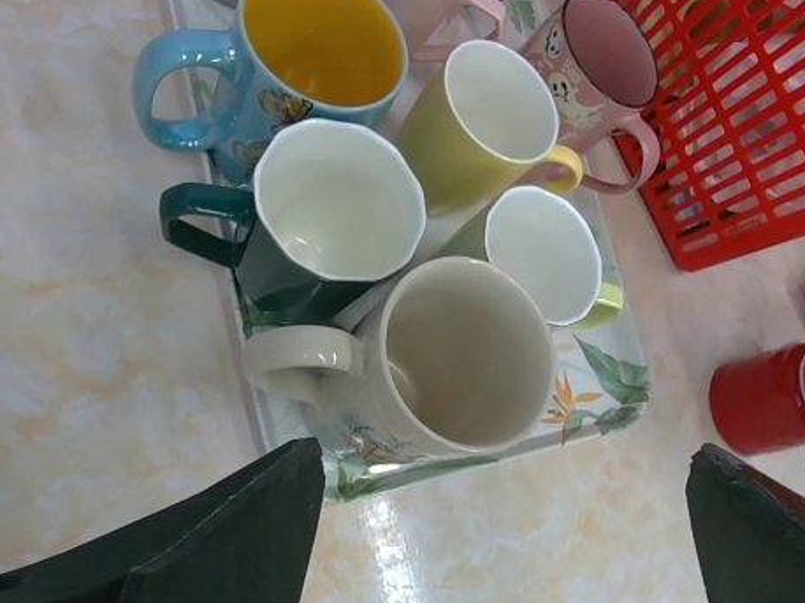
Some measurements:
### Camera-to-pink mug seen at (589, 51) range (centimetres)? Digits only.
44.0

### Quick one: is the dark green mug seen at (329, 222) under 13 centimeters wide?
yep

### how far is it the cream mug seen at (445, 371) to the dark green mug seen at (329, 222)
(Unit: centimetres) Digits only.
10.9

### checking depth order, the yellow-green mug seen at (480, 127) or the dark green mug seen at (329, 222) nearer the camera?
dark green mug

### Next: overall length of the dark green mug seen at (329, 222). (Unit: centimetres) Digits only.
11.1

